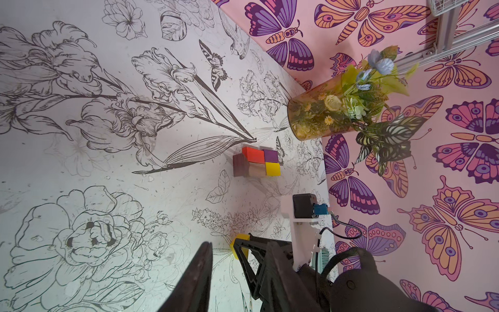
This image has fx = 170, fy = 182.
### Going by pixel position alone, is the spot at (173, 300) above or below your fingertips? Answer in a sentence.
The spot at (173, 300) appears below the fingertips in the camera image.

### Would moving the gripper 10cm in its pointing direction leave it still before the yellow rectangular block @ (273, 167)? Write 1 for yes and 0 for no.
1

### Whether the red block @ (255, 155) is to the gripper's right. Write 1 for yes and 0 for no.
1

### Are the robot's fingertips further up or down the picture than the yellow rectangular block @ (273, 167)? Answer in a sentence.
In the picture, the robot's fingertips appear further down.

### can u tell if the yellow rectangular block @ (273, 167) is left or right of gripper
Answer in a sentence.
With respect to the fingers, the yellow rectangular block @ (273, 167) is located on the right.

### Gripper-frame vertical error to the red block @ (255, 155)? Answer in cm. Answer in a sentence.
The gripper's vertical error to the red block @ (255, 155), expressed in its own frame, is 9cm down.

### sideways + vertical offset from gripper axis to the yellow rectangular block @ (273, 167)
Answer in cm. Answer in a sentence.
In the gripper frame, pointing the fingers straight at the yellow rectangular block @ (273, 167) calls for a shift of 8cm right and 14cm down.

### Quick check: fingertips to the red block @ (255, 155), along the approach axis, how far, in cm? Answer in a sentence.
The axial distance from the jaws to the red block @ (255, 155) is 28cm.

